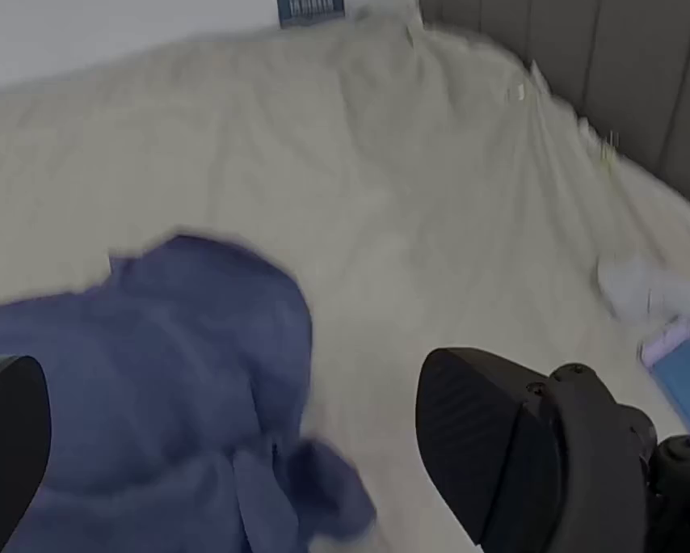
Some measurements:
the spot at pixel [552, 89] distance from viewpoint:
634 millimeters
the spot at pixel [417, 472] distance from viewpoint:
336 millimeters
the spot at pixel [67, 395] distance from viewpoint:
351 millimeters
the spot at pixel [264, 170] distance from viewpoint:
564 millimeters
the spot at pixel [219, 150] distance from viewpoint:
596 millimeters
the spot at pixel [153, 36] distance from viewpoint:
975 millimeters
